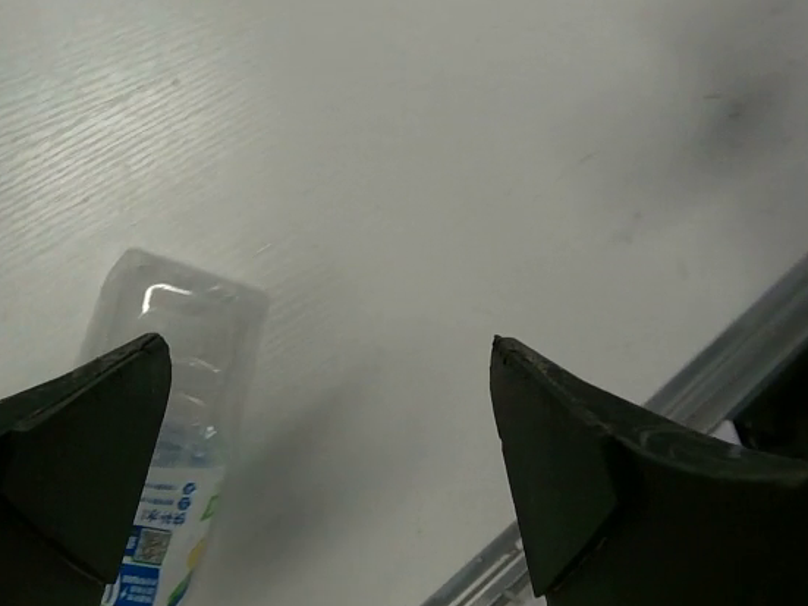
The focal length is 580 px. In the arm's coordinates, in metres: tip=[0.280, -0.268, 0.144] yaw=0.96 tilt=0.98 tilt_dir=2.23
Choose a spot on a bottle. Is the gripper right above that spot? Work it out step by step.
Bottle: pixel (207, 316)
Going straight down, the gripper lands at: (227, 327)
Gap right in the image ≈ -0.009 m
Gap up in the image ≈ 0.005 m
Image right, in the arm's axes = (cos(yaw), sin(yaw)) = (cos(0.96), sin(0.96)) = (0.574, 0.819)
Image up, in the arm's axes = (-sin(yaw), cos(yaw)) = (-0.819, 0.574)
Move = gap right * image right + gap up * image up = -0.009 * (0.574, 0.819) + 0.005 * (-0.819, 0.574) = (-0.009, -0.005) m
New position = tip + move = (0.280, -0.268) + (-0.009, -0.005) = (0.271, -0.273) m
Distance to move = sqrt((-0.009)^2 + (-0.005)^2) = 0.010 m
Lined up (within 0.02 m)? 0.010 < 0.02, so yes
